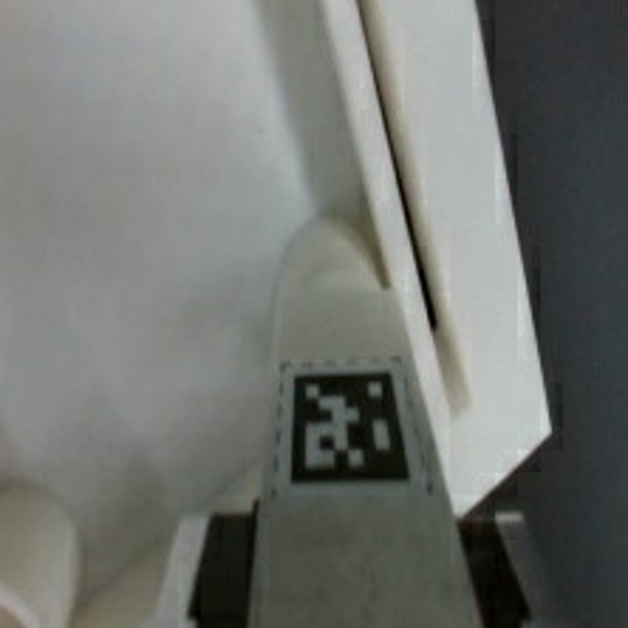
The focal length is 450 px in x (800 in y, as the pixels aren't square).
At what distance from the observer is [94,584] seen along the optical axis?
16.2 cm

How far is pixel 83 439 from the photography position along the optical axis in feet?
0.49

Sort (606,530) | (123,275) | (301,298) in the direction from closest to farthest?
(301,298) → (123,275) → (606,530)

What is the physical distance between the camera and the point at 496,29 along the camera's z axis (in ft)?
0.44

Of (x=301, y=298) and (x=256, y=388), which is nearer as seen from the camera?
(x=301, y=298)

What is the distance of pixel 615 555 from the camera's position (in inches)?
7.50

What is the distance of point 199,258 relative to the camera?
0.452 ft

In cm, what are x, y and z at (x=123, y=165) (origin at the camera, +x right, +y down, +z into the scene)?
(-5.5, -2.4, 12.9)

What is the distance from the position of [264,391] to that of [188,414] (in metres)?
0.03

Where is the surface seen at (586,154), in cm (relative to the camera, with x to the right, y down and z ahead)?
(9.0, -3.0, 14.7)

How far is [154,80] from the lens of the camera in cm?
12.5

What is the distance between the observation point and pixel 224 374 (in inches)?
5.82

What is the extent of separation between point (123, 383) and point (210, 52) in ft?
0.22

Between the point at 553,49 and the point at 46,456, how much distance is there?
17.7 centimetres

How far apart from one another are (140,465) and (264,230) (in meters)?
0.06

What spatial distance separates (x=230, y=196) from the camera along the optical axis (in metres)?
0.13

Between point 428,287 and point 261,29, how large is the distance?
0.201 ft

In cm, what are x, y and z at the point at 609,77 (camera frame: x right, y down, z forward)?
(9.4, -4.2, 14.1)

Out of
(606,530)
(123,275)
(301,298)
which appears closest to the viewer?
(301,298)

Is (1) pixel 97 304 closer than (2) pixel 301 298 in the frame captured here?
No

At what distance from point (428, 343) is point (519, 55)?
6.0 cm

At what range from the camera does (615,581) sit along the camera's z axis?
19.4 cm

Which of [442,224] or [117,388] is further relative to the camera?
[117,388]
